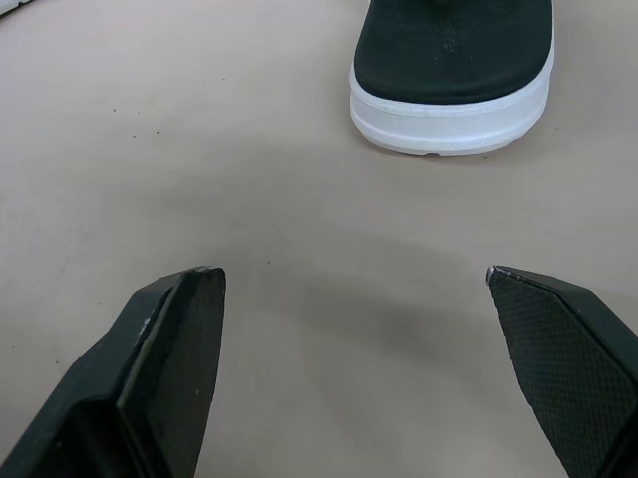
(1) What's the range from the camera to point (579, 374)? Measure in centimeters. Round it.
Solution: Maybe 7 cm.
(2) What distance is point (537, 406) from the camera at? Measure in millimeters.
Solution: It's roughly 80 mm from the lens.
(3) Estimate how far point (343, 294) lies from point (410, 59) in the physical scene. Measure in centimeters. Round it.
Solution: Close to 9 cm.
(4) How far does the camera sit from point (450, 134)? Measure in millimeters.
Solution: The depth is 142 mm.
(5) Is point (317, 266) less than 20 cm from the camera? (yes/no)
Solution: Yes.
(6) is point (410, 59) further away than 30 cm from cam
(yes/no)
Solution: No.
